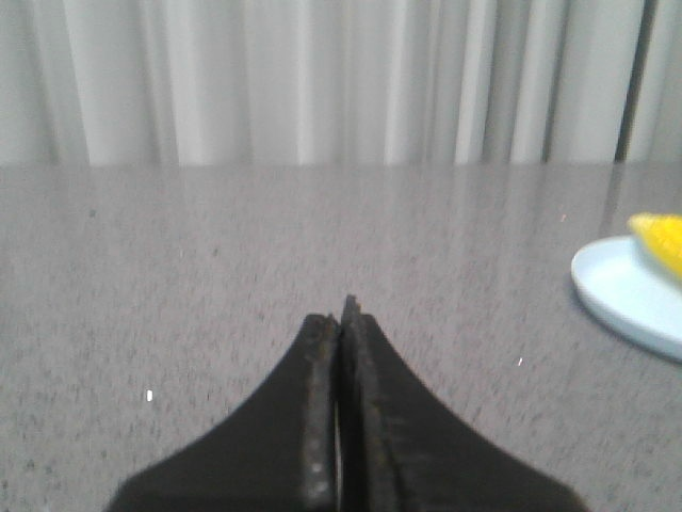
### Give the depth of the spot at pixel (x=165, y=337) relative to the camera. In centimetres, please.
That's 35.5 centimetres.

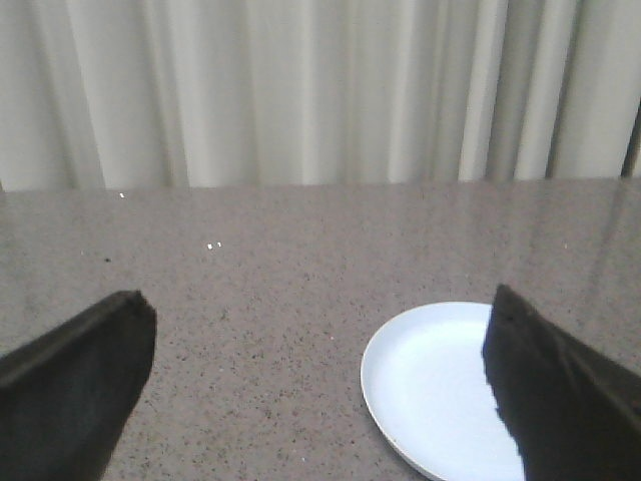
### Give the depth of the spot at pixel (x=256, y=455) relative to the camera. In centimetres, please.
That's 33.7 centimetres.

